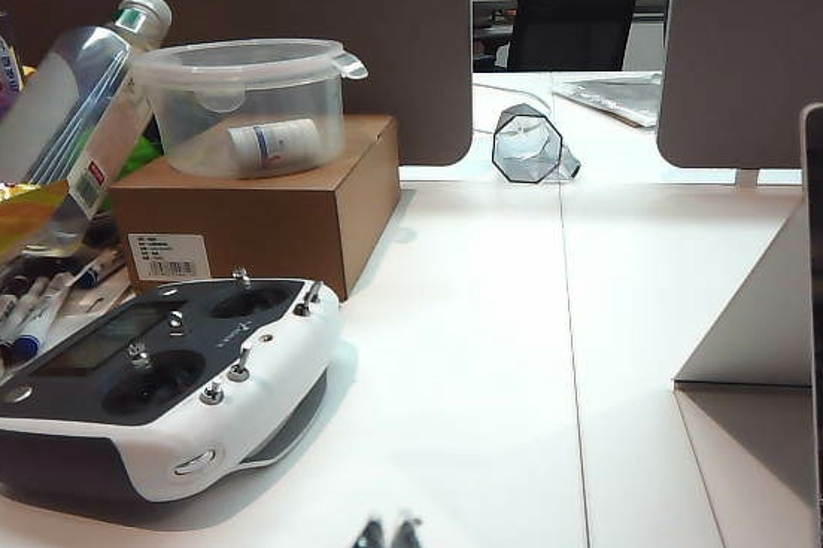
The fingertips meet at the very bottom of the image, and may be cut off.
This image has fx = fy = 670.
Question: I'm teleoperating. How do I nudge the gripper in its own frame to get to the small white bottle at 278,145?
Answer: Left: 13.9 centimeters, then down: 4.8 centimeters, then forward: 40.5 centimeters.

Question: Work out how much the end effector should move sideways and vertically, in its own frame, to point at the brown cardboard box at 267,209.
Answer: Left: 14.3 centimeters, then down: 8.7 centimeters.

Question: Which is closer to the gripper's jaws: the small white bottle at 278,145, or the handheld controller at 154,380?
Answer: The handheld controller.

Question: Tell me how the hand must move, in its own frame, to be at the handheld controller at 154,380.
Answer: Left: 15.0 centimeters, then down: 11.0 centimeters, then forward: 19.3 centimeters.

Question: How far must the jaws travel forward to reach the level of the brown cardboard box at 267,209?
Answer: Approximately 37.3 centimeters.

